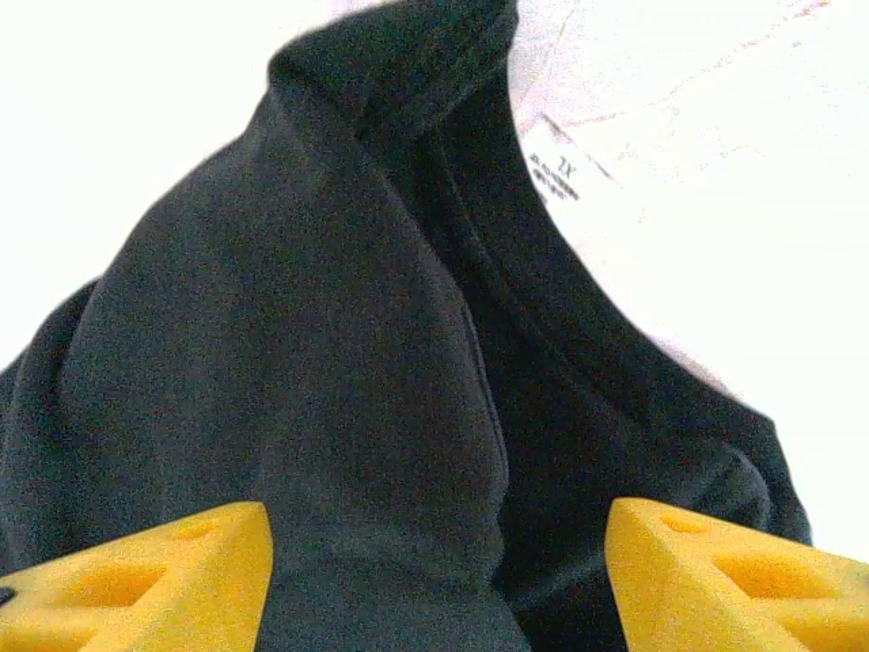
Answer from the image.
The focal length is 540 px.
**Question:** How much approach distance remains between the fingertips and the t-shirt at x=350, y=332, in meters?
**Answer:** 0.031

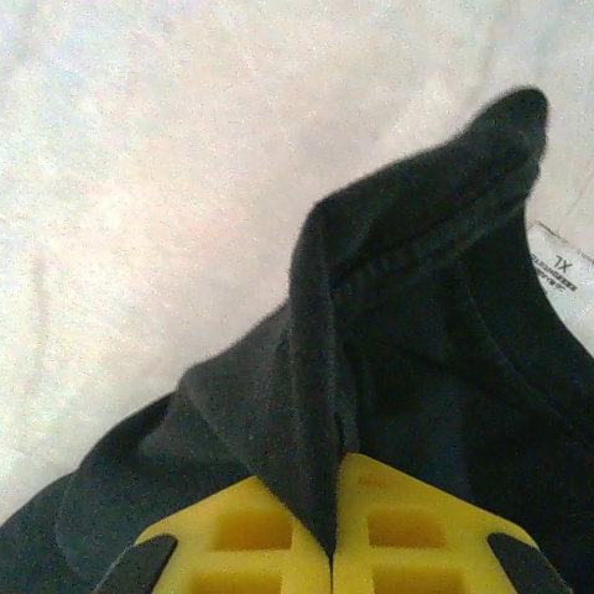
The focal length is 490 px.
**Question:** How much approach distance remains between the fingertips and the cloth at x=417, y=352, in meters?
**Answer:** 0.073

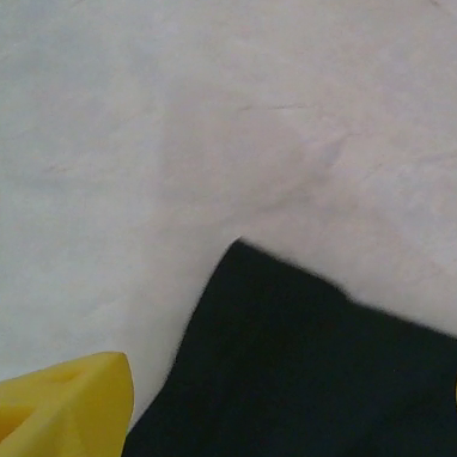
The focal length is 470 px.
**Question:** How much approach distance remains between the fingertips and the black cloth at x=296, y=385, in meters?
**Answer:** 0.037

